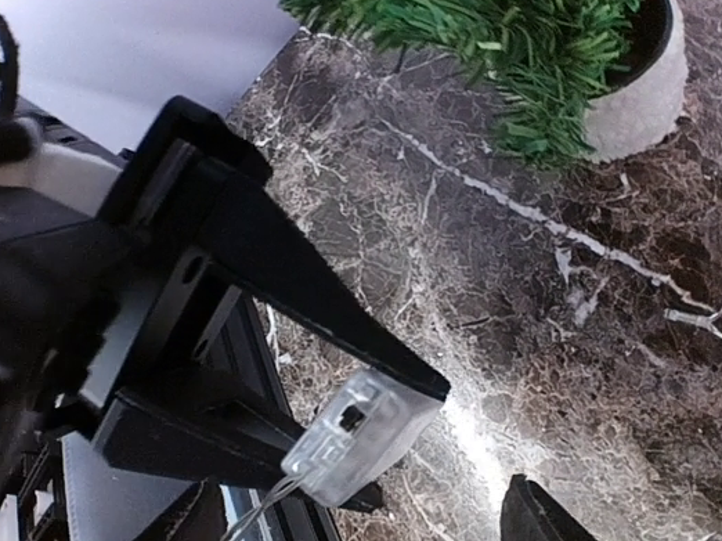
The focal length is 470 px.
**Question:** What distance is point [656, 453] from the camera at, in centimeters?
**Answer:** approx. 17.0 cm

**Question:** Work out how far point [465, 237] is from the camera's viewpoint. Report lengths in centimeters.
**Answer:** approx. 27.9 cm

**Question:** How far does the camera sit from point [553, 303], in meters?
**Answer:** approx. 0.229 m

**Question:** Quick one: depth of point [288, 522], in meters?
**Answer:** approx. 0.288 m

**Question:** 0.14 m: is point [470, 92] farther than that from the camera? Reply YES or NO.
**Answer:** YES

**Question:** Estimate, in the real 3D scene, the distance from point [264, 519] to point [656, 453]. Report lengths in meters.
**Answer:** approx. 0.257 m

